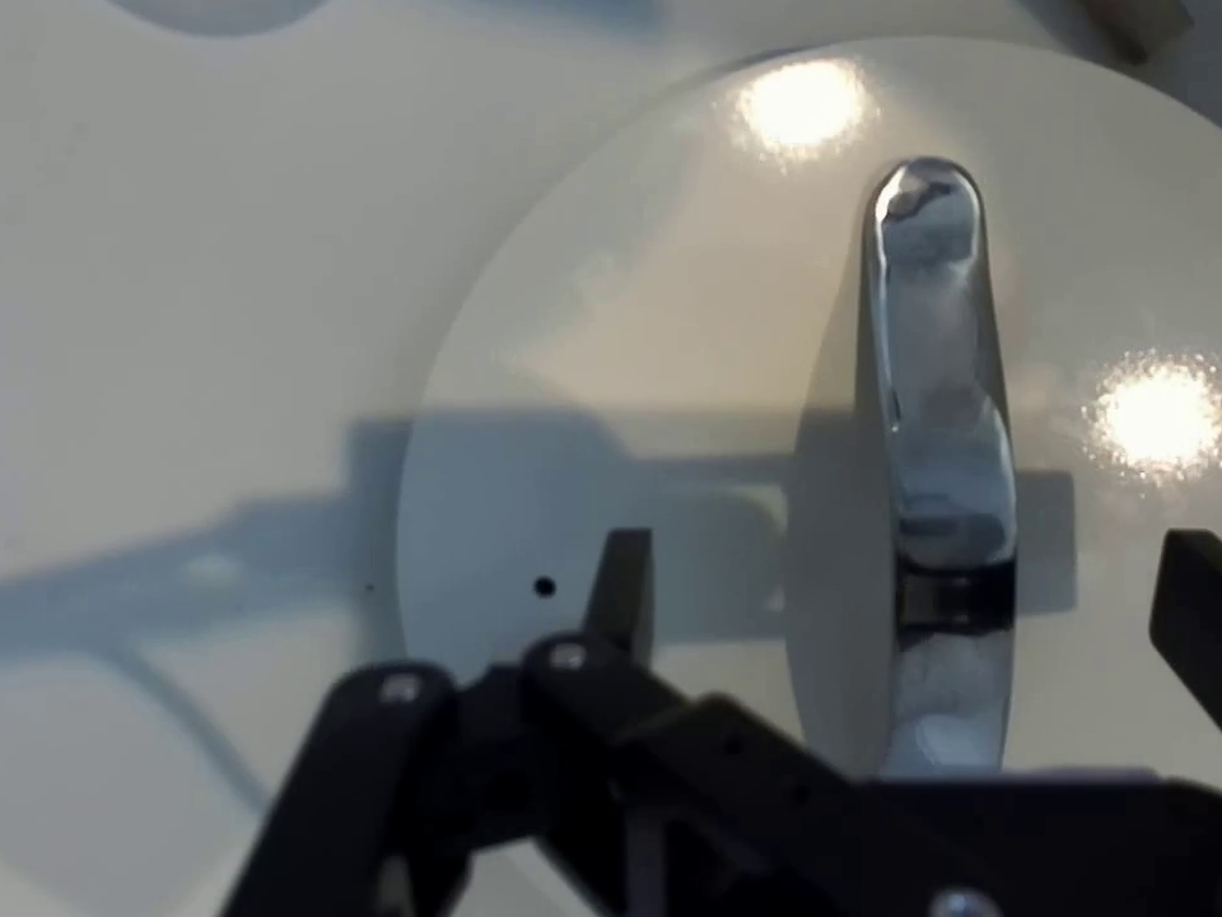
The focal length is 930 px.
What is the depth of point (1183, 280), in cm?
18.3
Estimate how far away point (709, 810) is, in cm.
8.4
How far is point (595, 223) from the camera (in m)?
0.178
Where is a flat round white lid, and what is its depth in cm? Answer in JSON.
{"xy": [719, 343], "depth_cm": 18.2}
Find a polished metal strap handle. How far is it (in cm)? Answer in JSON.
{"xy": [943, 383], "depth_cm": 16.7}
